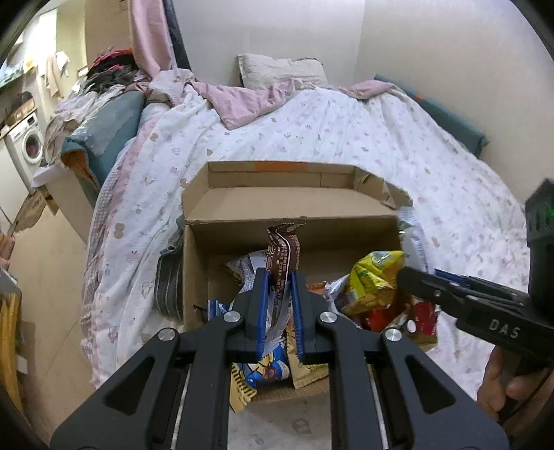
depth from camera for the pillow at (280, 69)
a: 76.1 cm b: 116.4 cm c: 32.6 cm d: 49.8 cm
b
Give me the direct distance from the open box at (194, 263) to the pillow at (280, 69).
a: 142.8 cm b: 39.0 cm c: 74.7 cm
a
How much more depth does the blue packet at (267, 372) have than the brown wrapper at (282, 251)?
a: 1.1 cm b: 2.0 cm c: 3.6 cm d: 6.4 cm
c
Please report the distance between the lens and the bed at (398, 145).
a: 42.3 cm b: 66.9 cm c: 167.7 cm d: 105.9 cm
b
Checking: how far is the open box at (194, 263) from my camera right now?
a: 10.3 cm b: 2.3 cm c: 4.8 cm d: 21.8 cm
d
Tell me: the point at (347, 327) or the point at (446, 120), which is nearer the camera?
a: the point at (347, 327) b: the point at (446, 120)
a
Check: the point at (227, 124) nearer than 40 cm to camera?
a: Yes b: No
b
